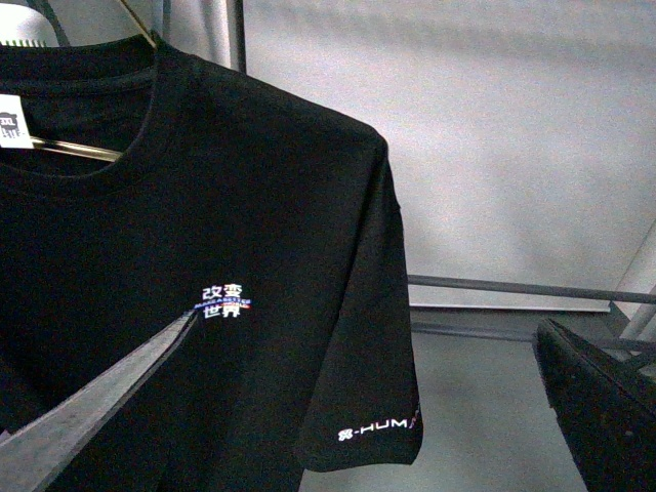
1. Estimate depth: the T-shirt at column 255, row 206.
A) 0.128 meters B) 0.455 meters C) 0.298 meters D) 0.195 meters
C) 0.298 meters
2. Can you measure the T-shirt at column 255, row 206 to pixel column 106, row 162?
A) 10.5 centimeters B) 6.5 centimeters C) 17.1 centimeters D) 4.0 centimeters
A) 10.5 centimeters
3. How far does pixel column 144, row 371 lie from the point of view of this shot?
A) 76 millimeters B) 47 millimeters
A) 76 millimeters
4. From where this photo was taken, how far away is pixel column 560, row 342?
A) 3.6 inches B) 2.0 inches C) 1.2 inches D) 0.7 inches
A) 3.6 inches
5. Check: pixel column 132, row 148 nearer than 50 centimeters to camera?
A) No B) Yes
B) Yes
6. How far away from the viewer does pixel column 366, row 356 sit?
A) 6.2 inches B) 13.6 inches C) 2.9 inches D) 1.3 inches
B) 13.6 inches
